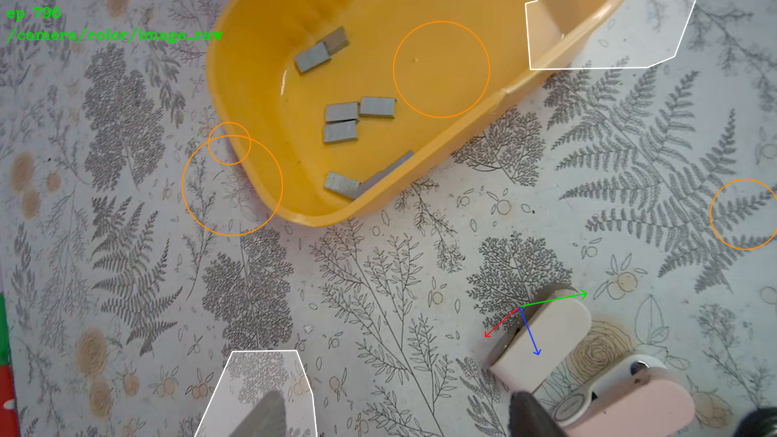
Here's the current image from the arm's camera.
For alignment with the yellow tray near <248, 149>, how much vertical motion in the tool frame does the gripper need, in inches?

Up by 0.7 inches.

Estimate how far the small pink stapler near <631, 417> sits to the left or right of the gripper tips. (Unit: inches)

Right by 4.5 inches.

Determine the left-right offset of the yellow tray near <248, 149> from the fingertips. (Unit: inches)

Left by 3.7 inches.

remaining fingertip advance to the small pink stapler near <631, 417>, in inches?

Approximately 1.9 inches.

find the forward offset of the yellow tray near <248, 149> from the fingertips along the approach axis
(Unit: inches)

Approximately 6.1 inches.

